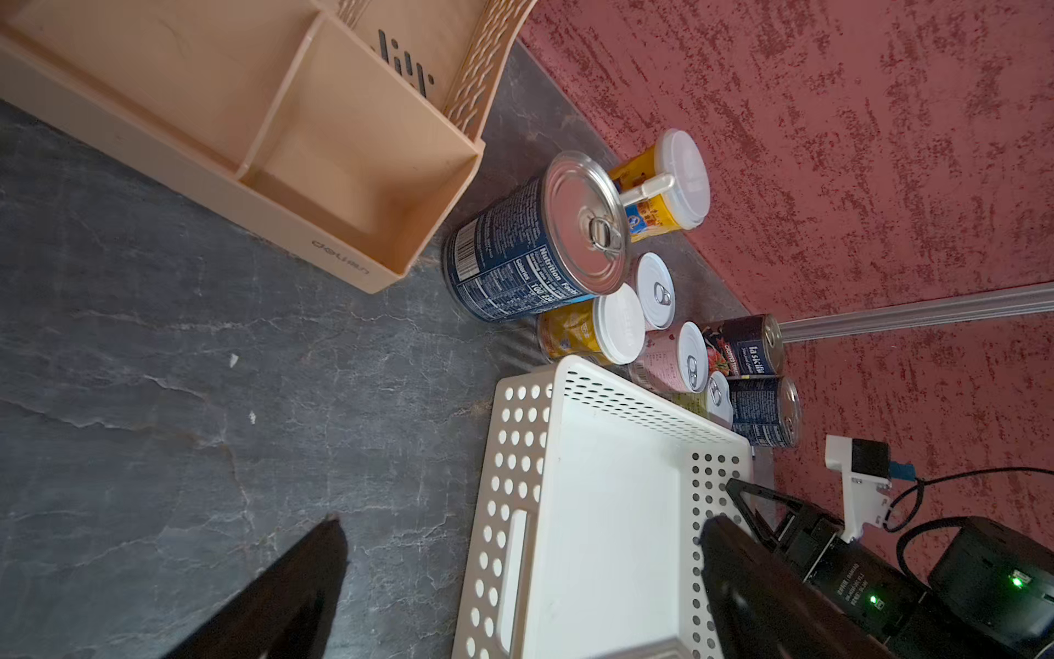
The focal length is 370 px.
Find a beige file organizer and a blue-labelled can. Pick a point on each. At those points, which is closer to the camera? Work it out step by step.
Beige file organizer: at (291, 76), depth ≈ 15.3 cm
Blue-labelled can: at (539, 255), depth ≈ 21.4 cm
Compare the depths: 15.3 < 21.4
Answer: beige file organizer
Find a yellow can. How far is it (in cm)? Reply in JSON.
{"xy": [675, 211], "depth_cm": 25.9}
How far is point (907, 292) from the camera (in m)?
0.676
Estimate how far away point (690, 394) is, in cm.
44.0
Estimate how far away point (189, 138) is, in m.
0.166
